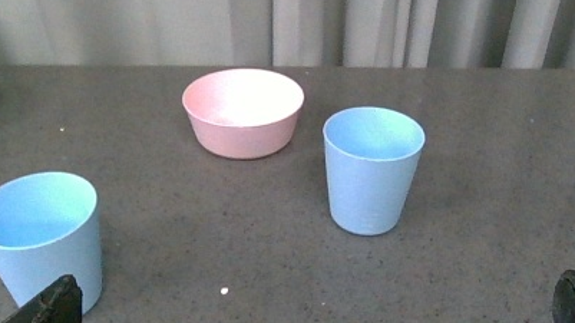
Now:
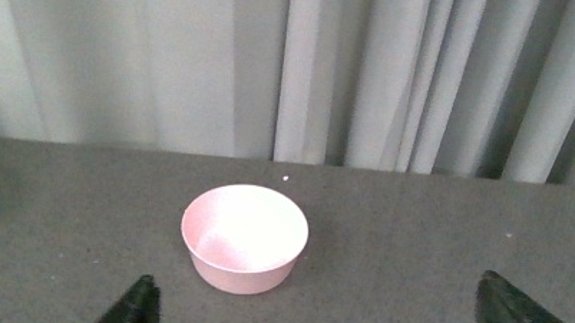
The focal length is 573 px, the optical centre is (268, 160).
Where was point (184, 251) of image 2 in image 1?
[187, 130]
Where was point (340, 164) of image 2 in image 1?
[338, 65]
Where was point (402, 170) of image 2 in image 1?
[398, 64]
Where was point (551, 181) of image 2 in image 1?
[547, 66]
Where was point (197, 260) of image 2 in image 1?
[198, 125]
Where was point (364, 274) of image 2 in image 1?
hidden
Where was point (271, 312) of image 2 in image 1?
[273, 171]
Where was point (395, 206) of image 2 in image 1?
[392, 92]
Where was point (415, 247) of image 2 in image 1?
hidden
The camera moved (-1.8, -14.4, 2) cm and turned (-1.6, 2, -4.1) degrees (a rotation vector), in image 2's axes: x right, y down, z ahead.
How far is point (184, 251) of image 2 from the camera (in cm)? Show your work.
Match in image 1: (187, 130)
Lens distortion: small
With the camera's turn undone = (187, 130) rotated by (1.6, -2, 4.1) degrees = (169, 107)
Disparity in y = 107 − 251 = -144 px
Pixels from centre = 107 − 160 = -53 px
Depth = (focal length × move down − pixels from centre × move ahead) / disparity = (573 × (-14.4) − (-53) × 2) / (-144) = (-8251.2 − (-106)) / (-144) = -8145.2 / (-144) = 56.6 cm
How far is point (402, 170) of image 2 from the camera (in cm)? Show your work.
Match in image 1: (398, 64)
Lens distortion: small
With the camera's turn undone = (398, 64) rotated by (1.6, -2, 4.1) degrees = (385, 57)
Disparity in y = 57 − 170 = -113 px
Pixels from centre = 57 − 160 = -103 px
Depth = (focal length × move down − pixels from centre × move ahead) / disparity = (573 × (-14.4) − (-103) × 2) / (-113) = (-8251.2 − (-206)) / (-113) = -8045.2 / (-113) = 71.2 cm
